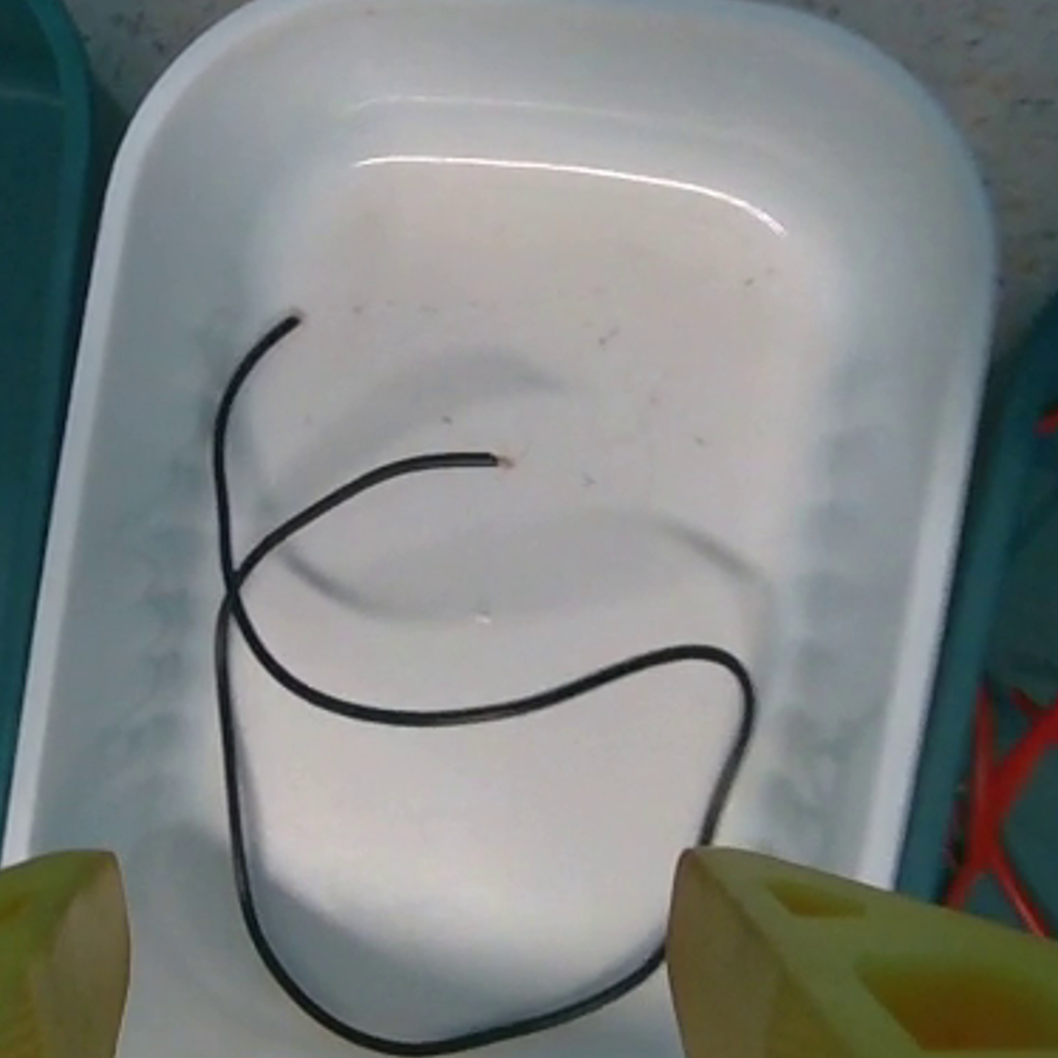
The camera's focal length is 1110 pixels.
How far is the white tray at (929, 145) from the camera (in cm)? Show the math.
True size ~ 16.4 cm
Edges: (50, 512), (930, 671)
Apparent size = sqrt((930 - 50)**2 + (671 - 512)**2) = 894 px
Distance from the camera = focal length * true size / apparent size = 1110 * 16.4 / 894 = 20.4 cm
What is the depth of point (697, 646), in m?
0.254
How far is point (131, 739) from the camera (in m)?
0.257
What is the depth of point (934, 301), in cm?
19.7
